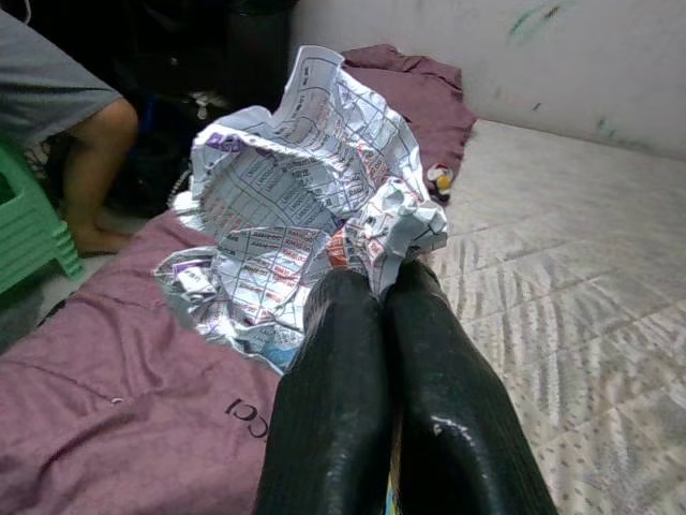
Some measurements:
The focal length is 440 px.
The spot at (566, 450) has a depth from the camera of 47.6 cm.
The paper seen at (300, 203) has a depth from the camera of 11.9 cm.
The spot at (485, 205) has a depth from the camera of 88.4 cm.
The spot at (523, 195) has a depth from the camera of 93.0 cm.
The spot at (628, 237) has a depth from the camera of 84.6 cm.
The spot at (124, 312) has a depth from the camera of 53.1 cm.
